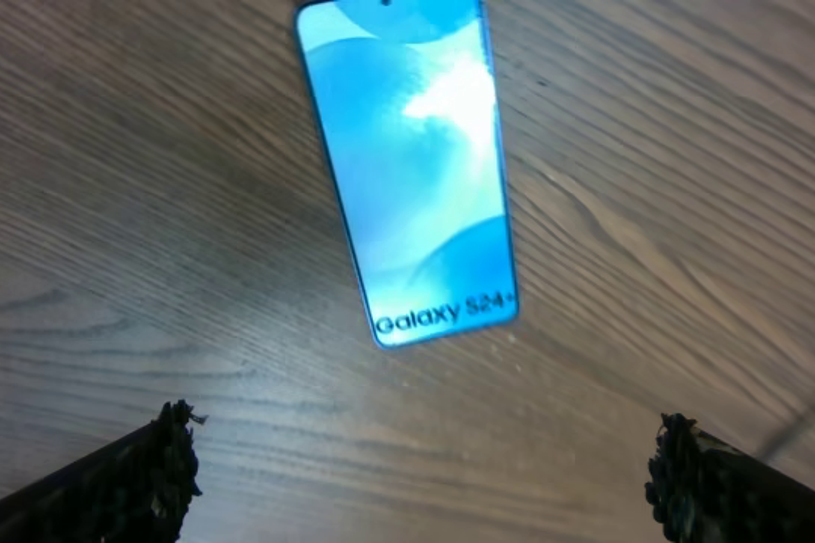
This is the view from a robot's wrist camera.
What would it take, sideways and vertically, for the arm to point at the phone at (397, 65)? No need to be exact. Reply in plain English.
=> Go 0.01 metres left and 0.06 metres up.
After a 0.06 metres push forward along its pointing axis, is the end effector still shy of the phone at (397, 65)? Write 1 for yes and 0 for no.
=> 1
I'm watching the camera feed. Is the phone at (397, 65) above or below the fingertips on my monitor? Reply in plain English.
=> In the shot, the phone at (397, 65) is above the fingertips.
